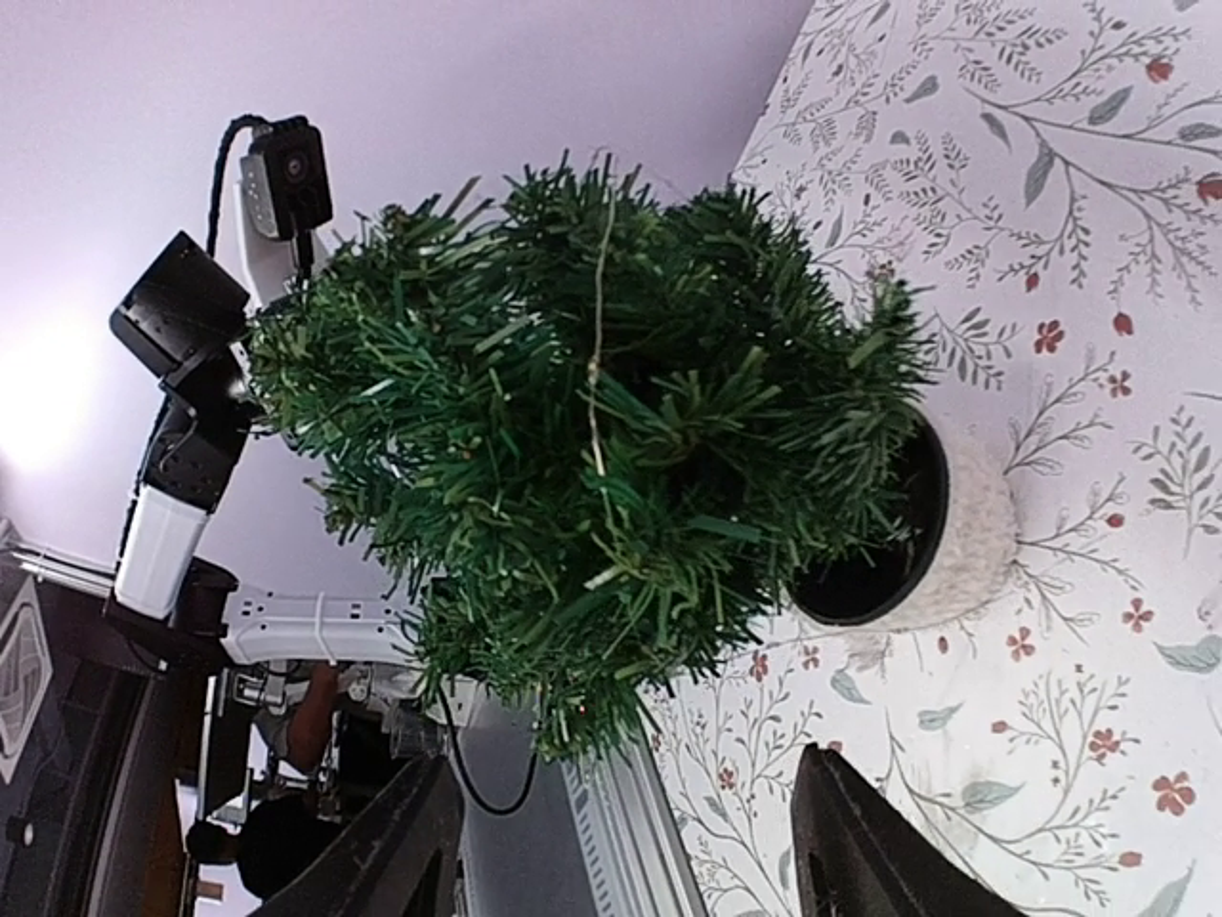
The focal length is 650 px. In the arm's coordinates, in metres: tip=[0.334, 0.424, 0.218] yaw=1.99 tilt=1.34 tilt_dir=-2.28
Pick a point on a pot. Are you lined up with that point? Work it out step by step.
Pot: at (927, 581)
Where the gripper would land if it went straight down: (1119, 746)
Offset right in the image ≈ -0.031 m
Offset up in the image ≈ 0.075 m
Image right, in the arm's axes = (cos(yaw), sin(yaw)) = (cos(1.99), sin(1.99)) = (-0.407, 0.913)
Image up, in the arm's axes = (-sin(yaw), cos(yaw)) = (-0.913, -0.407)
Move = offset right × image right + offset up × image up = -0.031 × (-0.407, 0.913) + 0.075 × (-0.913, -0.407) = (-0.056, -0.059) m
Goal = tip + move = (0.334, 0.424) + (-0.056, -0.059) = (0.278, 0.365) m
Length of the move = √((-0.056)² + (-0.059)²) = 0.081 m
Lined up (within 0.02 m)? 0.081 ≥ 0.02, so no
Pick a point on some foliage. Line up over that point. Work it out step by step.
Foliage: at (587, 400)
Where the gripper would land if it went straight down: (1119, 746)
Offset right in the image ≈ -0.001 m
Offset up in the image ≈ 0.078 m
Image right, in the arm's axes = (cos(yaw), sin(yaw)) = (cos(1.99), sin(1.99)) = (-0.407, 0.913)
Image up, in the arm's axes = (-sin(yaw), cos(yaw)) = (-0.913, -0.407)
Move = offset right × image right + offset up × image up = -0.001 × (-0.407, 0.913) + 0.078 × (-0.913, -0.407) = (-0.071, -0.033) m
Goal = tip + move = (0.334, 0.424) + (-0.071, -0.033) = (0.263, 0.391) m
Length of the move = √((-0.071)² + (-0.033)²) = 0.078 m
Lined up already (within 0.02 m)? 0.078 ≥ 0.02, so no
